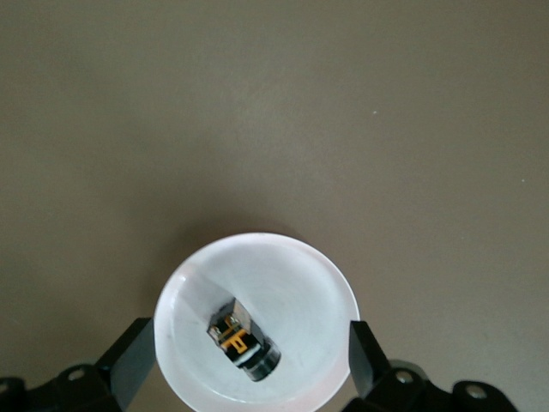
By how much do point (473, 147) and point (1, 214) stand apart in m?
0.43

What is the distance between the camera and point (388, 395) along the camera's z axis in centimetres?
9.6

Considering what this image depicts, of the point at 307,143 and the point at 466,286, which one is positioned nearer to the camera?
the point at 307,143

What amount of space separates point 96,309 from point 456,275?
343 mm

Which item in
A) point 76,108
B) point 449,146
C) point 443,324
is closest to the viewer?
point 76,108

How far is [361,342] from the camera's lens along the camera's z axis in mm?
126

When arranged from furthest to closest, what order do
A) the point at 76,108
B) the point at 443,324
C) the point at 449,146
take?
the point at 443,324
the point at 449,146
the point at 76,108

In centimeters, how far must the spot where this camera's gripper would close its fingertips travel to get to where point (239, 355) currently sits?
13.1

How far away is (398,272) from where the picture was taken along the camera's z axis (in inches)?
12.47

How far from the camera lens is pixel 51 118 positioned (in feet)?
0.93

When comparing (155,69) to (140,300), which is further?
(140,300)

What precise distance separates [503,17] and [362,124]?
159 mm

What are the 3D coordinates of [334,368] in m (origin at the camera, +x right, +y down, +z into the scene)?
(0.055, 0.153, 0.312)

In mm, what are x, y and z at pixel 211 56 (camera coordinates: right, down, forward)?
(-56, -130, 284)

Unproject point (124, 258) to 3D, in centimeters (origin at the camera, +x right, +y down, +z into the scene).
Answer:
(-13.8, 4.7, 30.0)

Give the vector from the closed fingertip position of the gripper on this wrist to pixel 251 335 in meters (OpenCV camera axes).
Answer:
(-0.010, 0.048, 0.115)

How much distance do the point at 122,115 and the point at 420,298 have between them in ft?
1.06

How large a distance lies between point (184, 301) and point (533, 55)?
39.0 centimetres

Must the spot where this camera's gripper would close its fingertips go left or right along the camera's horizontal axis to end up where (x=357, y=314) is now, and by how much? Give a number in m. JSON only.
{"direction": "right", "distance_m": 0.083}

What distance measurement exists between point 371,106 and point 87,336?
0.34 metres

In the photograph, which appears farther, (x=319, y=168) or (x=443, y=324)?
(x=443, y=324)

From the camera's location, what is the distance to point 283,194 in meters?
0.30

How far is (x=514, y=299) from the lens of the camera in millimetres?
327

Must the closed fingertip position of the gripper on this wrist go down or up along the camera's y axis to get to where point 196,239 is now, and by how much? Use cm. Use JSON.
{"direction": "up", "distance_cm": 3.1}

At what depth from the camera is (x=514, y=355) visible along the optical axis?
334 mm

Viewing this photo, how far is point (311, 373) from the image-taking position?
1.040 feet

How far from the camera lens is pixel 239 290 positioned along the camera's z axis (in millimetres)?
306
